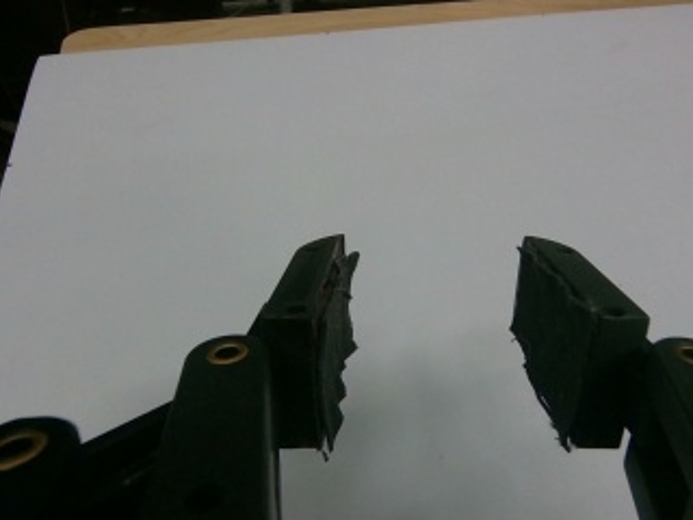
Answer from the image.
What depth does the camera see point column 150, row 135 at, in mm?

275 millimetres.

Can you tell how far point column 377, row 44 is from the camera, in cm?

36.0 centimetres.

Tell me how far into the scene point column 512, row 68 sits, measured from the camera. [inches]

13.3 inches.

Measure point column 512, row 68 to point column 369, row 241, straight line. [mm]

211 millimetres.

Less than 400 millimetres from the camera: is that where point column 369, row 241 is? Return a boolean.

True

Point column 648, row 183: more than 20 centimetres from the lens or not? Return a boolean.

True

